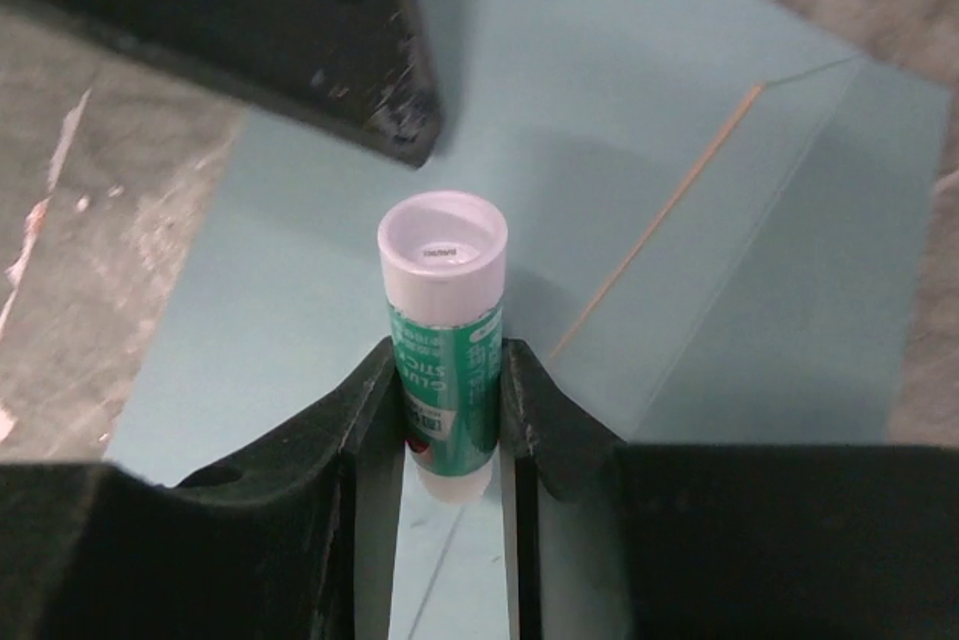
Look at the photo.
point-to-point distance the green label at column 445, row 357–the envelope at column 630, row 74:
0.072m.
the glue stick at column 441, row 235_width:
0.018m.
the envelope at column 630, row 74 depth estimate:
0.139m.
